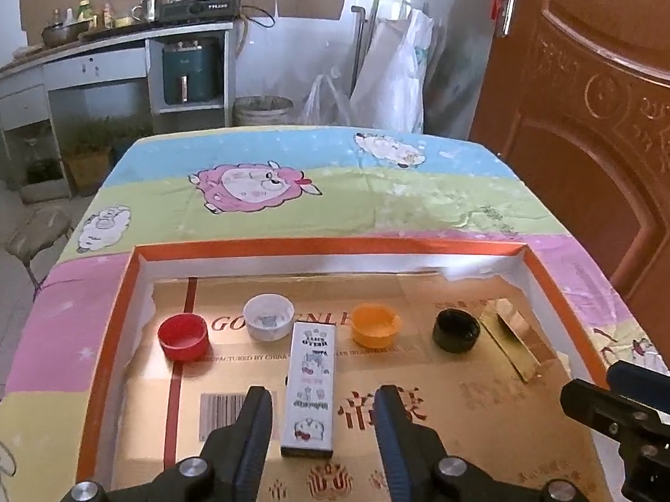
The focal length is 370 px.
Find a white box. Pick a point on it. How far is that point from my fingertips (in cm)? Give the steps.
Where the fingertips would meet: at (325, 397), depth ~ 13.1 cm
White box: at (307, 430), depth ~ 16.7 cm
Forward = object depth - fingertip depth = 16.7 - 13.1 = 3.6 cm
Right of the fingertips ~ -0.9 cm
Down from the fingertips ~ 2.6 cm
Total distance = sqrt(forward**2 + right**2 + down**2) = sqrt(3.6**2 + (-0.9)**2 + 2.6**2) = 4.5 cm
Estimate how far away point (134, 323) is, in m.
0.212
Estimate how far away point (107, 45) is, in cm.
98.6
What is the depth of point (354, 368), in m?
0.208
